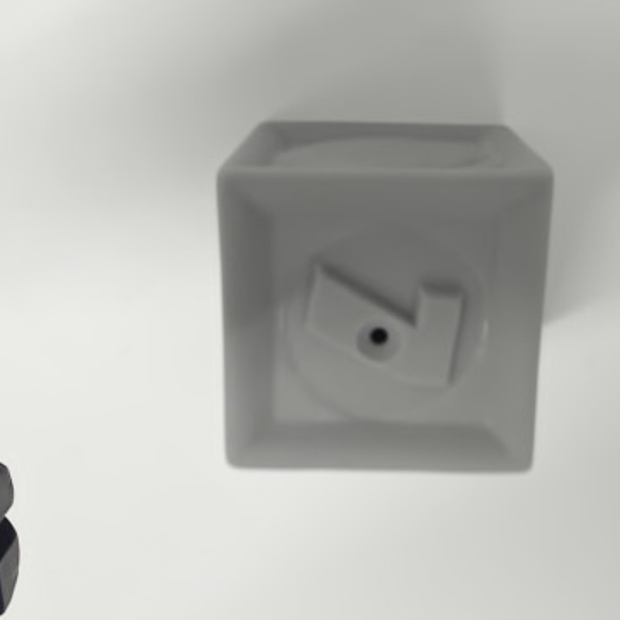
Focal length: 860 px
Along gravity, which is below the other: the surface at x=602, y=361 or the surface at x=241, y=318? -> surface at x=602, y=361
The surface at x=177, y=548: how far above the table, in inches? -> 0.0
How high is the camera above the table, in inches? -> 7.4
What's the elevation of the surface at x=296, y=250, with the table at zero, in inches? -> 1.9
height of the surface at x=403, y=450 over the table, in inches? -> 1.9
